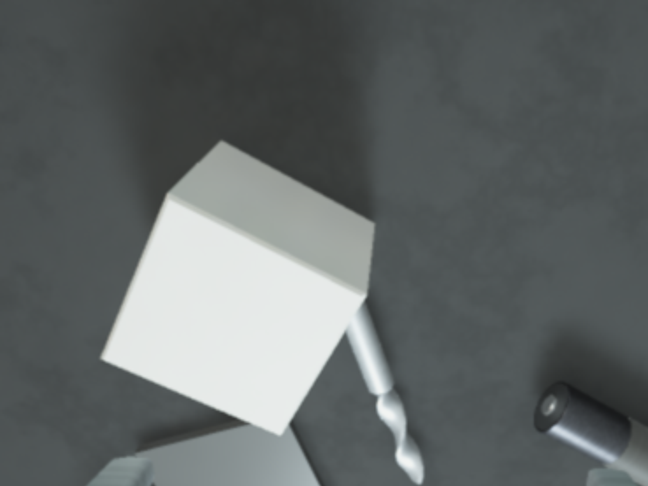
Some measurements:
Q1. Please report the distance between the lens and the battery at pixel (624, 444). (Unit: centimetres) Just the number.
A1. 18.9

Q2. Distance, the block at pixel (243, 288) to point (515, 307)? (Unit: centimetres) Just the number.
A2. 9.1

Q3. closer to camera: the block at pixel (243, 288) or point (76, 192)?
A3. block at pixel (243, 288)

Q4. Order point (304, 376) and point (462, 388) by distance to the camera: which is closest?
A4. point (304, 376)

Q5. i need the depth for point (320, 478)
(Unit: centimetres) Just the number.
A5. 22.8

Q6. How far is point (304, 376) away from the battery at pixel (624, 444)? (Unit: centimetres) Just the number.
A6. 11.0

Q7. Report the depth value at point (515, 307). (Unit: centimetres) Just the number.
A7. 19.5

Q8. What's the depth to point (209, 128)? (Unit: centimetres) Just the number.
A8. 18.6

